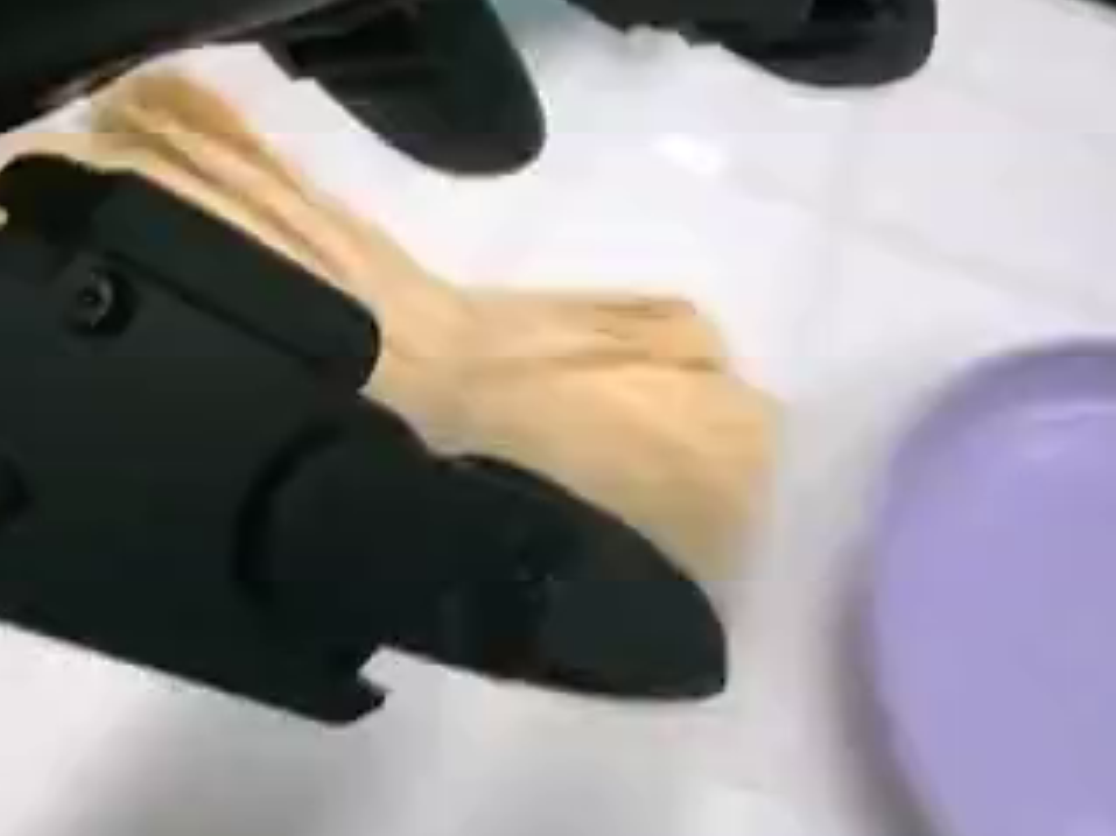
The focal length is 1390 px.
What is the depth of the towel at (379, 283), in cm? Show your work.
Actual size ≈ 20.5 cm
Opposite edges: (85, 137), (771, 479)
Apparent size = sqrt((771 - 85)^2 + (479 - 137)^2) = 767 px
Distance from the camera = focal length * actual size / apparent size = 1390 * 20.5 / 767 = 37.2 cm
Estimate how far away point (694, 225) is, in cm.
41.5
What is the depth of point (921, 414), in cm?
36.6
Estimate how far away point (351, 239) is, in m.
0.371
